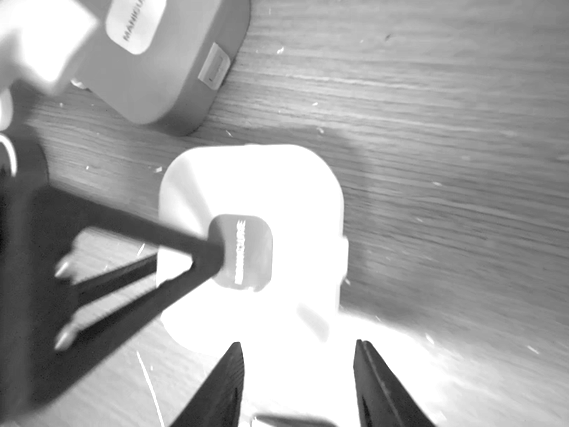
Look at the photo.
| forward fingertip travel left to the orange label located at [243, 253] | 3.7 centimeters |
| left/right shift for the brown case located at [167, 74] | 8.0 centimeters left |
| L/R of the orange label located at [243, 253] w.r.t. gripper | left |
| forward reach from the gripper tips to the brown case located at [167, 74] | 8.9 centimeters |
